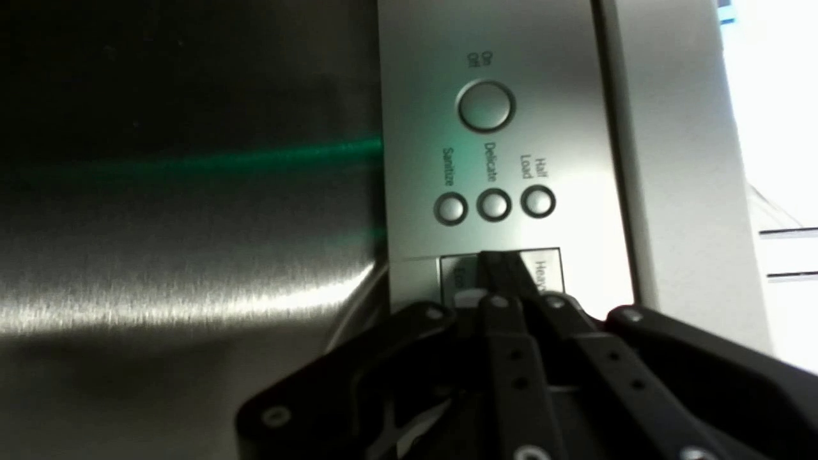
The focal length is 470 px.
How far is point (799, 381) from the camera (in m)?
0.095
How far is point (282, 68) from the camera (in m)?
0.217
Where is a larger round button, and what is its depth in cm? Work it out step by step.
Position in the image: (487, 106)
Opposite edges: (459, 106), (512, 106)
Size in pixels = 512 - 459 = 53 px
Actual size ≈ 2.1 cm
Distance from the camera = focal length · actual size / size in pixels = 470 · 2.1 / 53 = 18.6 cm
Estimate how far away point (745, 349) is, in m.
0.106
